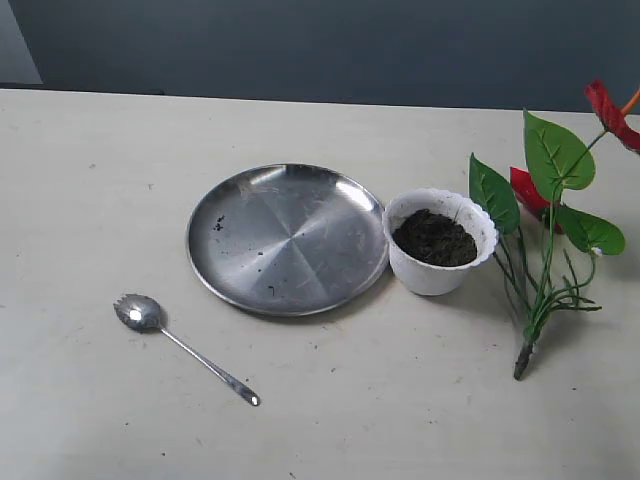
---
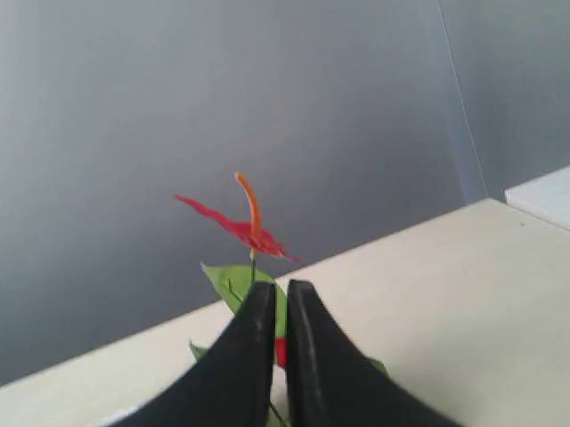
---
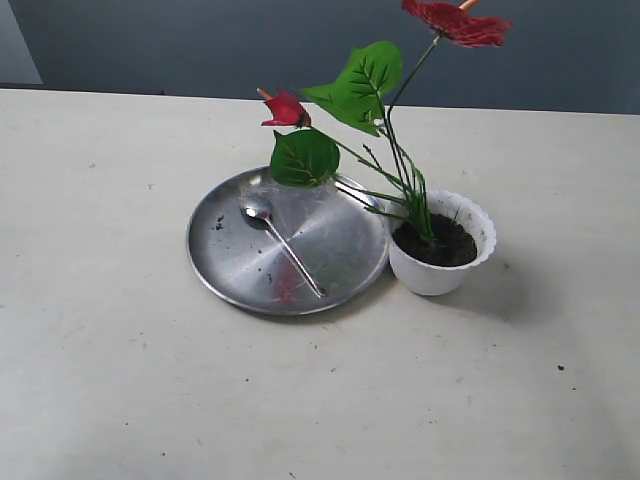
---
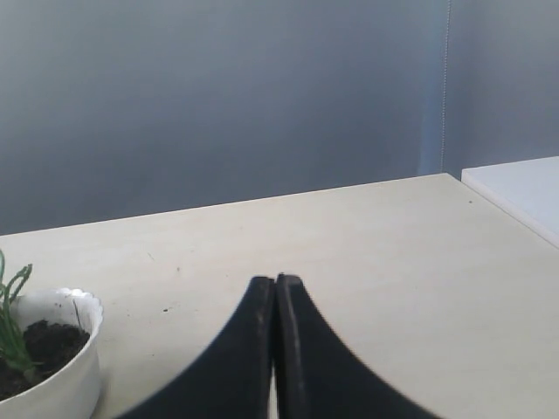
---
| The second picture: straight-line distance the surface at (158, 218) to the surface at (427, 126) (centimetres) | 63.5 |
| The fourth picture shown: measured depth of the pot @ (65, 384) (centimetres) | 29.5 |
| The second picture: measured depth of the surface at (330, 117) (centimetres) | 96.5 |
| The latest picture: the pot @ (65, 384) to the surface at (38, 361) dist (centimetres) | 6.9 |
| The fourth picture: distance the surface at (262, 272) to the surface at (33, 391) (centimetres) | 28.0 |
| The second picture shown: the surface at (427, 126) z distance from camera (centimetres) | 99.5 |
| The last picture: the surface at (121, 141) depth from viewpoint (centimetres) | 93.6 |
